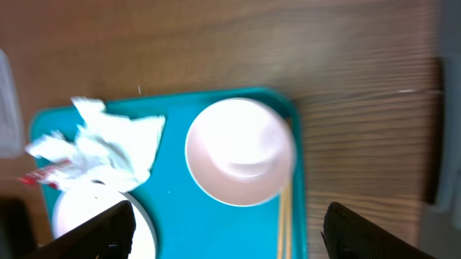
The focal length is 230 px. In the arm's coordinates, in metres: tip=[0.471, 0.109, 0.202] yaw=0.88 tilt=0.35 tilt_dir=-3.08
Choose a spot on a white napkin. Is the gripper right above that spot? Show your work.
White napkin: at (109, 154)
Going straight down, the gripper lands at: (268, 129)
Error right in the image ≈ -0.213 m
Error up in the image ≈ -0.041 m
Image right, in the arm's axes = (cos(yaw), sin(yaw)) = (cos(0.88), sin(0.88)) = (0.637, 0.771)
Image up, in the arm's axes = (-sin(yaw), cos(yaw)) = (-0.771, 0.637)
Move = error right × image right + error up × image up = -0.213 × (0.637, 0.771) + (-0.041) × (-0.771, 0.637) = (-0.104, -0.190) m
Target = tip + move = (0.471, 0.109) + (-0.104, -0.190) = (0.367, -0.081) m
Length of the move = √((-0.104)² + (-0.190)²) = 0.217 m
Lined up (within 0.02 m)? 0.217 ≥ 0.02, so no
